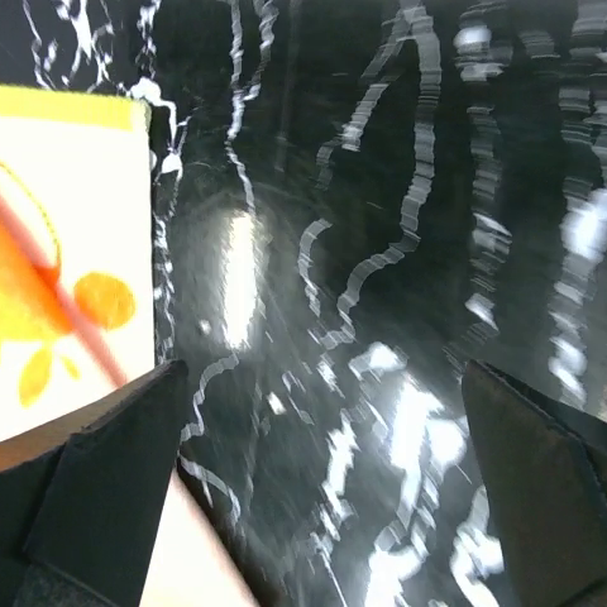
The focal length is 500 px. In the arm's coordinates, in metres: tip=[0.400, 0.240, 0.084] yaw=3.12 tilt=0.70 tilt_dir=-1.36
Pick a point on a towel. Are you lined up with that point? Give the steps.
Towel: at (37, 312)
Going straight down, the gripper lands at: (356, 322)
Error right in the picture ~ -0.152 m
Error up in the picture ~ 0.002 m
Picture right, in the arm's axes = (cos(yaw), sin(yaw)) = (cos(3.12), sin(3.12)) = (-1.000, 0.022)
Picture up, in the arm's axes = (-sin(yaw), cos(yaw)) = (-0.022, -1.000)
Move = error right * picture right + error up * picture up = -0.152 * (-1.000, 0.022) + 0.002 * (-0.022, -1.000) = (0.152, -0.005) m
Target = tip + move = (0.400, 0.240) + (0.152, -0.005) = (0.552, 0.235) m
Distance to move = sqrt(0.152**2 + (-0.005)**2) = 0.152 m
Lined up (within 0.02 m)? 0.152 >= 0.02, so no
